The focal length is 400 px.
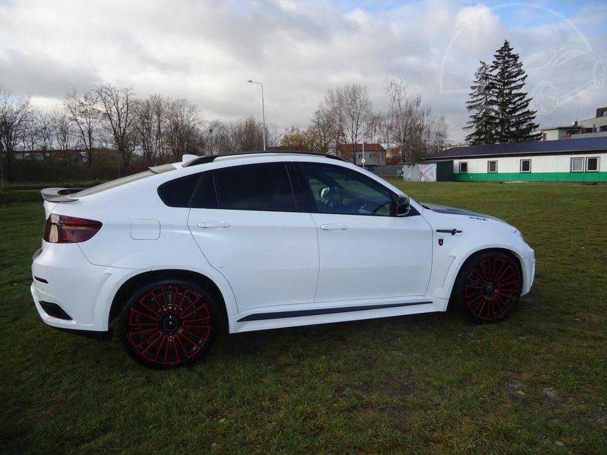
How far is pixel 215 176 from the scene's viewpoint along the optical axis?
11.3 feet

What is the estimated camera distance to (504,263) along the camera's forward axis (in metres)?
4.14

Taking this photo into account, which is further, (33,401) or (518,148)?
(518,148)

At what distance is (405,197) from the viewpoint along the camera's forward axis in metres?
3.71

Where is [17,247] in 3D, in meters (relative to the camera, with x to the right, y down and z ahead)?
(-6.48, 0.45, 9.04)

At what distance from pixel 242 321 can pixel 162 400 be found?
2.77 feet

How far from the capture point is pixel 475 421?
2613 mm

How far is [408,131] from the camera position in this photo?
2491 inches

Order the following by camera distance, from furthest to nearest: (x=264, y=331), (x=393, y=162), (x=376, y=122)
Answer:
(x=393, y=162)
(x=376, y=122)
(x=264, y=331)

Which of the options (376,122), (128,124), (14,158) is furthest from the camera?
(376,122)

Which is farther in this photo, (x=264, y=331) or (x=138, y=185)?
(x=264, y=331)

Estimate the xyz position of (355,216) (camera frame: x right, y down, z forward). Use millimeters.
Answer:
(476, -103, 3650)

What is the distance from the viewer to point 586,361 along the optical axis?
11.0 feet

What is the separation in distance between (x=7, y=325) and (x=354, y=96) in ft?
190

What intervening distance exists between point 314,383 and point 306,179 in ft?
5.74

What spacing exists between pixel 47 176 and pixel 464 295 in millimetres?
43381

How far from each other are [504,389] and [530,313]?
1820 mm

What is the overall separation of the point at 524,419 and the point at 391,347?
1.27m

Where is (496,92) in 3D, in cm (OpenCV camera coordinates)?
(2898, -2025, 5969)

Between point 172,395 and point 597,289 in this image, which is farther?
point 597,289

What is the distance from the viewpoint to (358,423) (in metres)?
2.62

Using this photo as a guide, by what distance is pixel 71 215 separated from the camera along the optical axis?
3086 millimetres

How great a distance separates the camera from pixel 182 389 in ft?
9.96
